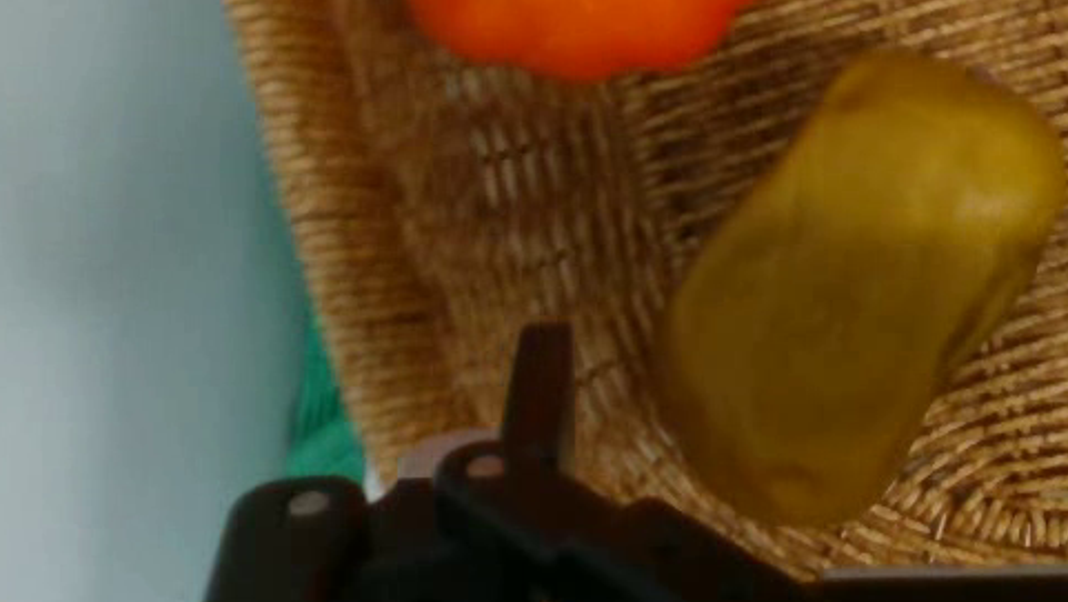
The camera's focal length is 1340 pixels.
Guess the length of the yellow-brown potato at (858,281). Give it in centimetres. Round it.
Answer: around 9 cm
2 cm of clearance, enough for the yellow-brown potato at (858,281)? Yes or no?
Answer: no
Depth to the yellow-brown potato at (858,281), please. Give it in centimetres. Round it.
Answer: around 23 cm
